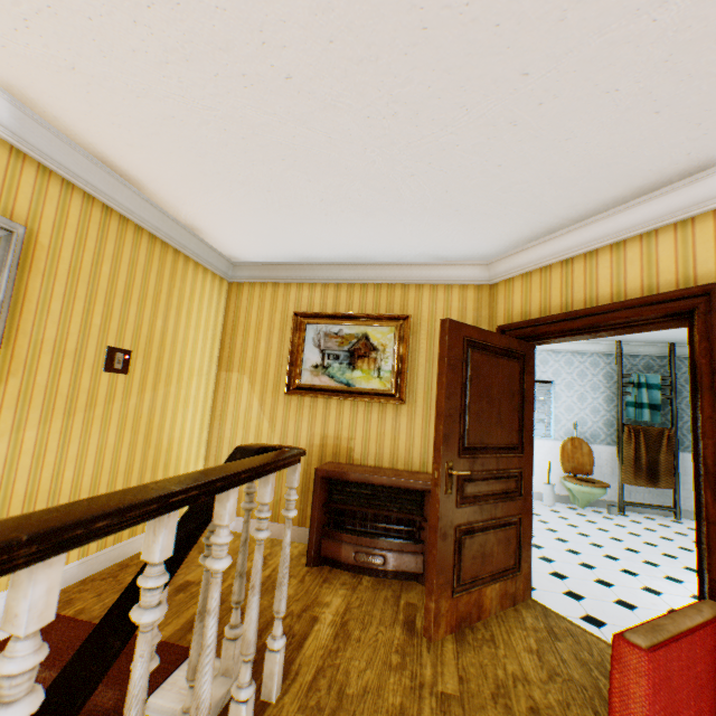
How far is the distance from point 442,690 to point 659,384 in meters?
7.11

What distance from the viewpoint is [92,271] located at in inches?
110

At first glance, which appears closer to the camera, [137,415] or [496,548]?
[496,548]

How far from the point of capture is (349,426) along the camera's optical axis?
4.01 meters

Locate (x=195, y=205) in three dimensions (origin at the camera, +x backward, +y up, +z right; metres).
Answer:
(-3.23, 1.38, -1.47)

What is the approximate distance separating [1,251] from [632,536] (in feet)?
24.7

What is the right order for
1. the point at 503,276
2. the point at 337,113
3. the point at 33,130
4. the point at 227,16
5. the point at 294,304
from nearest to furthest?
the point at 227,16 → the point at 337,113 → the point at 33,130 → the point at 503,276 → the point at 294,304

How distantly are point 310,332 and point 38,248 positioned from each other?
8.09ft

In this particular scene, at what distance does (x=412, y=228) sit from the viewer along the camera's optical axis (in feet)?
10.9

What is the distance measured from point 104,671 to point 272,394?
321 centimetres

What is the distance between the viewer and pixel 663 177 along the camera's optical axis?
238 centimetres

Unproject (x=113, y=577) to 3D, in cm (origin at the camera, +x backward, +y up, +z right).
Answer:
(-290, -178, -198)

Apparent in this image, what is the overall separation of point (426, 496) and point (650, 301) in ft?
7.57

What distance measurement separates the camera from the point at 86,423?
281cm

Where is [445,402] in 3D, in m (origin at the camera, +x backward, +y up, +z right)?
(-2.65, -0.33, 0.65)

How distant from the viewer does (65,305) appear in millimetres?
2607

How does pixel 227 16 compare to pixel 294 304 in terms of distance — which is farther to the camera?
pixel 294 304

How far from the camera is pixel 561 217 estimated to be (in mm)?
2945

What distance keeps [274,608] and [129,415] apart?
7.26 ft

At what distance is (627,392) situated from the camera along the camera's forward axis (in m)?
6.80

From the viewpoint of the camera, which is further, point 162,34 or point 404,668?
point 404,668

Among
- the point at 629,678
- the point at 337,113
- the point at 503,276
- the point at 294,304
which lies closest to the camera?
the point at 629,678

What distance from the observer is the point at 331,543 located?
11.2 ft
